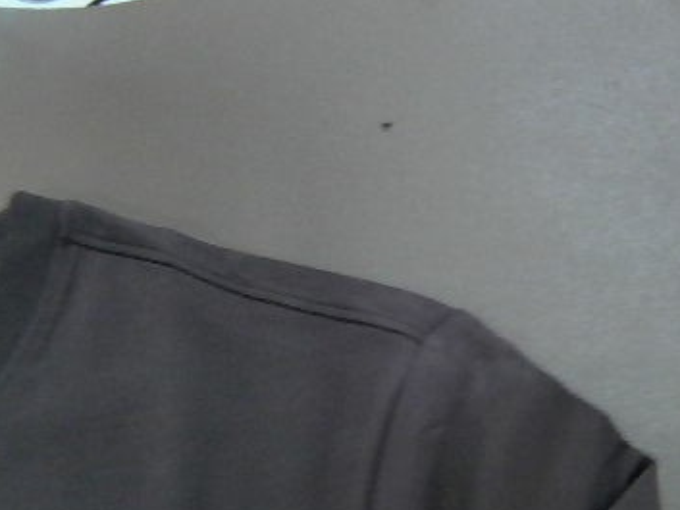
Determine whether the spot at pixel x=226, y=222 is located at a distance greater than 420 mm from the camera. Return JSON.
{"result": false}

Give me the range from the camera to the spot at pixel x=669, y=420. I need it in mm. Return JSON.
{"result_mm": 236}

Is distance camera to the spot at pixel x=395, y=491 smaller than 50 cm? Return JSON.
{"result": true}

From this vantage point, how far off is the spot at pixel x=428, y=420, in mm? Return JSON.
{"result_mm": 244}

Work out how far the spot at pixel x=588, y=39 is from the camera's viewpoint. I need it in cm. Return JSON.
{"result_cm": 30.6}

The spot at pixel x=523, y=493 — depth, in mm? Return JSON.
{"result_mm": 233}

